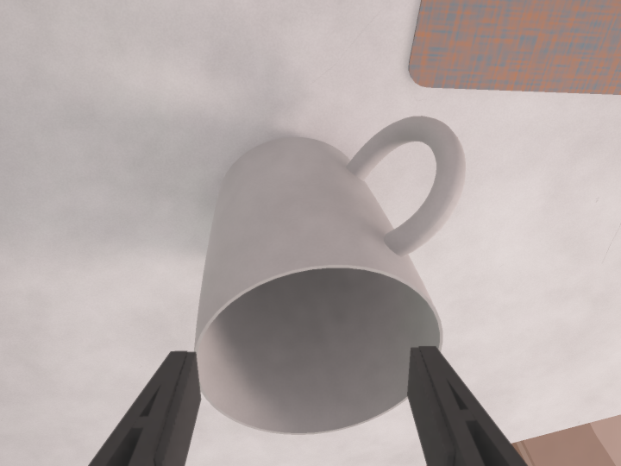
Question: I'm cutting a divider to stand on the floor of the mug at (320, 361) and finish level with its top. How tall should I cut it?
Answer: 3.7 inches

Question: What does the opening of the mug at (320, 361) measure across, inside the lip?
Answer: 3.4 inches

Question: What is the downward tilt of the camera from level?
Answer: 53 degrees

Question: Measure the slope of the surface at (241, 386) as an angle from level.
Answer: 87 degrees

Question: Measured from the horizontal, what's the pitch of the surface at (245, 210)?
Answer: 86 degrees

